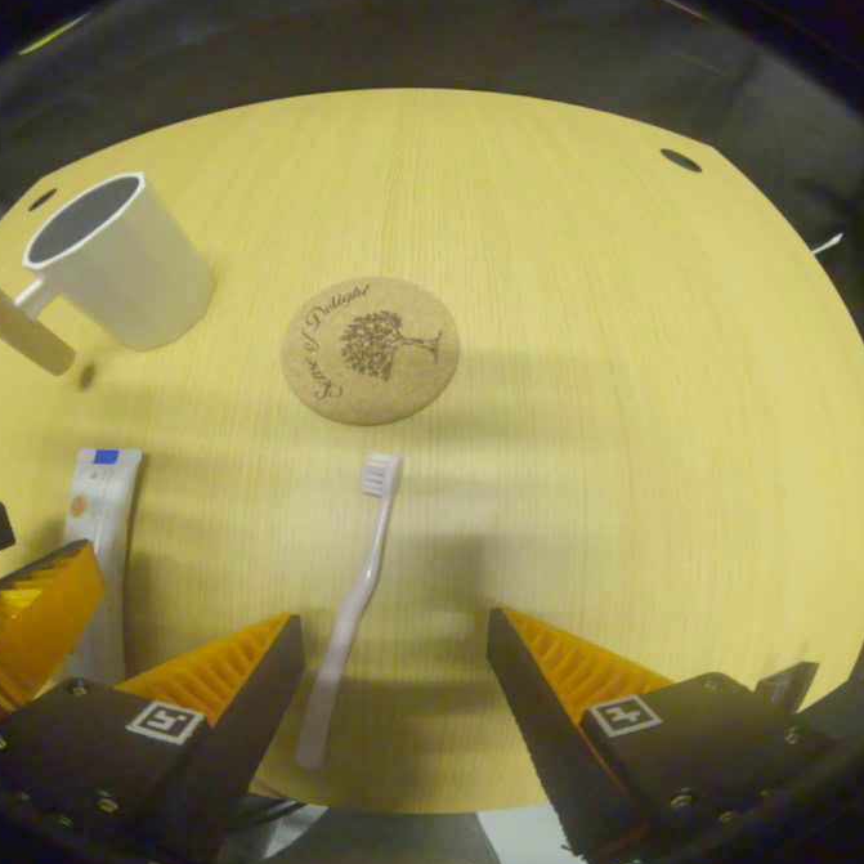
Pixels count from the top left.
For the white cup to be deleted by the crop, which half of the frame should be trimmed off, left or right? left
Which side edge of the image, right or left, would the white cup reach first if pushed sideways along the shortest route out? left
